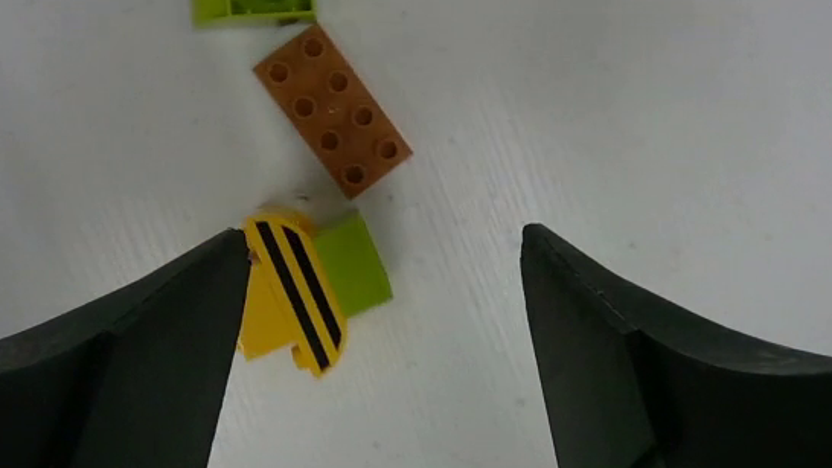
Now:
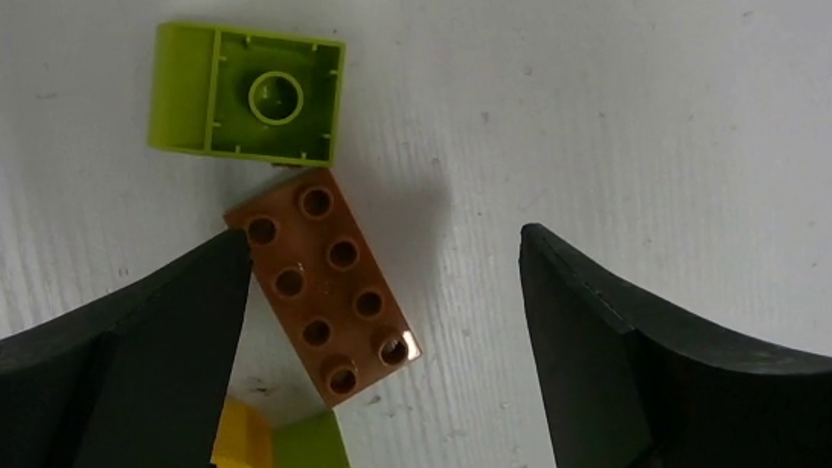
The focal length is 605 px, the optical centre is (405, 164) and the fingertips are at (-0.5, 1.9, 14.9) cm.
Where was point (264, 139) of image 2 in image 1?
[265, 2]
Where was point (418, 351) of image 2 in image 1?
[407, 149]
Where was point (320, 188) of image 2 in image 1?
[314, 37]
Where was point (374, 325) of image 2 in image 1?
[371, 134]
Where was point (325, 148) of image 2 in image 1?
[308, 2]
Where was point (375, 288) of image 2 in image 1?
[367, 105]
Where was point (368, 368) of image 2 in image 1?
[373, 166]
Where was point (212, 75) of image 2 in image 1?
out of view
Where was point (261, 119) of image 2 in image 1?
out of view
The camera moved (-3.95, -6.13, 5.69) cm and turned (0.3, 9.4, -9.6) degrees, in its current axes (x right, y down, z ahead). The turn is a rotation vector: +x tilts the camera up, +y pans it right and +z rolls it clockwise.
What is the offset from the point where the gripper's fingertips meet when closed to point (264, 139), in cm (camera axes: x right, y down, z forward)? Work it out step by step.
In image 1: (265, 2)
Lens distortion: small
With the camera's turn undone = (265, 2) rotated by (-0.3, -9.4, 9.6) degrees = (187, -33)
Parallax in y = -33 - 139 = -172 px
Pixels from centre = -33 - 164 = -197 px
Depth = (focal length * move down - pixels from centre * move ahead) / parallax = (605 * (-6.13) - (-197) * 5.69) / (-172) = (-3708.65 - (-1120.93)) / (-172) = -2587.72 / (-172) = 15.0 cm
Right of the camera = (x - centre x) * depth / focal length = (264 - 405) * 15.0 / 605 = -3.5 cm
Down from the camera = (y - centre y) * depth / focal length = (139 - 164) * 15.0 / 605 = -0.6 cm
Offset = (right, down, depth) - fingertips = (-3.5, -0.6, 15.0) - (-0.5, 1.9, 14.9) = (-3.0, -2.5, 0.1) cm
Would closing now pinch that exact spot? no
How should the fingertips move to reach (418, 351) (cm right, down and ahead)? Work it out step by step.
In image 1: (407, 149)
Lens distortion: small
With the camera's turn undone = (407, 149) rotated by (-0.3, -9.4, 9.6) degrees = (310, 144)
Parallax in y = 144 - 351 = -207 px
Pixels from centre = 144 - 164 = -20 px
Depth = (focal length * move down - pixels from centre * move ahead) / parallax = (605 * (-6.13) - (-20) * 5.69) / (-207) = (-3708.65 - (-113.8)) / (-207) = -3594.85 / (-207) = 17.4 cm
Right of the camera = (x - centre x) * depth / focal length = (418 - 405) * 17.4 / 605 = 0.4 cm
Down from the camera = (y - centre y) * depth / focal length = (351 - 164) * 17.4 / 605 = 5.4 cm
Offset = (right, down, depth) - fingertips = (0.4, 5.4, 17.4) - (-0.5, 1.9, 14.9) = (0.9, 3.5, 2.5) cm
Would closing now pinch that exact spot? no
